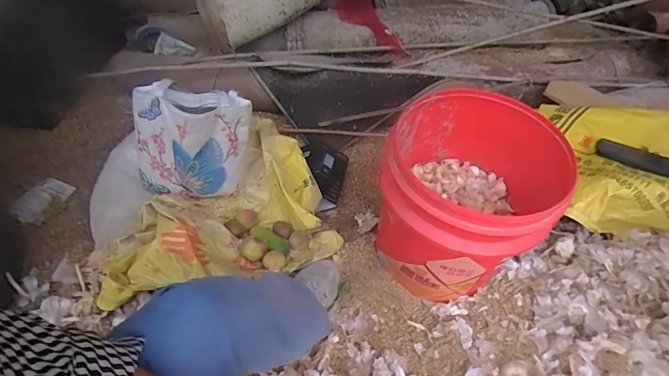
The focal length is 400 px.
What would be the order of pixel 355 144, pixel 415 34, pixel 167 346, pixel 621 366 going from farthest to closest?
1. pixel 415 34
2. pixel 355 144
3. pixel 621 366
4. pixel 167 346

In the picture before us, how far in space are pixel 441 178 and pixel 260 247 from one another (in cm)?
41.7

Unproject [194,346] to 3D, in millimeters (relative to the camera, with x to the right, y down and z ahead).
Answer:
(-137, 154, 384)

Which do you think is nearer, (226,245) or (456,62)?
(226,245)

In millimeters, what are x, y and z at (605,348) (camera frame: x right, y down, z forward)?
(518, 307, 767)

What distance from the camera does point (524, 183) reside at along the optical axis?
0.89 metres

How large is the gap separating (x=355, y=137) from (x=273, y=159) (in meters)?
0.32

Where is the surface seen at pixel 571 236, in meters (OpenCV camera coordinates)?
(0.531, 0.108, 0.899)

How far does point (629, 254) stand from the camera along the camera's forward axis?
874 millimetres

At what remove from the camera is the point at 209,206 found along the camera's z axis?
917mm

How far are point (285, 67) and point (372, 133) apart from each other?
1.046 feet

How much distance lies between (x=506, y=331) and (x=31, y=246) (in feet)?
3.44

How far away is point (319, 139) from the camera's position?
3.835 ft

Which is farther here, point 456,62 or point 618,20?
point 618,20

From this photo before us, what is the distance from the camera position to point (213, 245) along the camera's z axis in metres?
0.82

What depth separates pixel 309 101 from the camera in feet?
4.06

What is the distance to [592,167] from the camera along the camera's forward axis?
803mm

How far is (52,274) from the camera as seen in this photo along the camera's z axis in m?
0.84

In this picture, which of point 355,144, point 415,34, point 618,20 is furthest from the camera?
point 618,20

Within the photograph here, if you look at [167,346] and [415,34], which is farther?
[415,34]

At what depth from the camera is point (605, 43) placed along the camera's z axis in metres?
1.58

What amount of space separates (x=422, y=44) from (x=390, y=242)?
2.648ft

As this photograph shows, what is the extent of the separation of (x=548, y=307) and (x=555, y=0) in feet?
4.34
